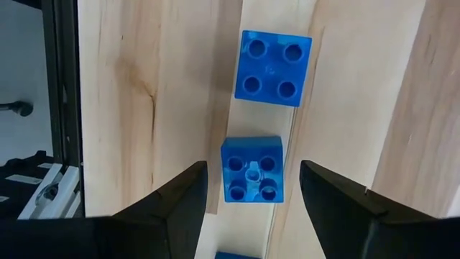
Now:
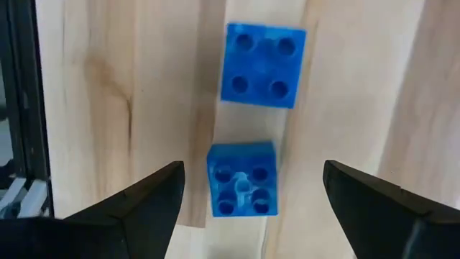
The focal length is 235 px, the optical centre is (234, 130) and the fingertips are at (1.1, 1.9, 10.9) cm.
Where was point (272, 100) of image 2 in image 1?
[280, 99]
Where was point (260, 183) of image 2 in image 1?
[267, 173]
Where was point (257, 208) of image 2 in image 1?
[265, 196]
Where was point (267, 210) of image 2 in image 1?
[273, 197]
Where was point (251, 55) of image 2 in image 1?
[263, 58]
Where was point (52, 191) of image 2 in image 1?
[83, 176]
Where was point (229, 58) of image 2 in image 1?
[243, 61]
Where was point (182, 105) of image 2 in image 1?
[200, 102]
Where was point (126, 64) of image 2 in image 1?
[152, 65]
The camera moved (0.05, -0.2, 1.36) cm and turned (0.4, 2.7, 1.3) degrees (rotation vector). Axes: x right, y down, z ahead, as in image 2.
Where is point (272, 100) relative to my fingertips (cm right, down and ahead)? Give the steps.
Same point in image 1: (280, 99)
Lens distortion: small
Corrected for the turn = (280, 99) rotated by (-0.4, -2.7, -1.3) degrees = (268, 100)
Disparity in x = 268 - 272 = -4 px, too small to triangulate
Depth: about 9.6 cm
Right of the camera = (x - centre x) * depth / focal length = (272 - 234) * 9.6 / 235 = 1.6 cm
Down from the camera = (y - centre y) * depth / focal length = (100 - 130) * 9.6 / 235 = -1.2 cm
Offset = (right, down, depth) - fingertips = (1.6, -1.2, 9.6) - (1.1, 1.9, 10.9) = (0.5, -3.1, -1.3) cm
Between the fingers? no
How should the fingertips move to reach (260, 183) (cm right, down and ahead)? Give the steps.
Same point in image 1: (267, 173)
Lens distortion: small
Corrected for the turn = (267, 173) rotated by (-0.4, -2.7, -1.3) degrees = (257, 174)
Disparity in y = 174 - 183 = -9 px, too small to triangulate
Depth: about 10.4 cm
Right of the camera = (x - centre x) * depth / focal length = (260 - 234) * 10.4 / 235 = 1.2 cm
Down from the camera = (y - centre y) * depth / focal length = (183 - 130) * 10.4 / 235 = 2.3 cm
Offset = (right, down, depth) - fingertips = (1.2, 2.3, 10.4) - (1.1, 1.9, 10.9) = (0.1, 0.4, -0.5) cm
Between the fingers? yes
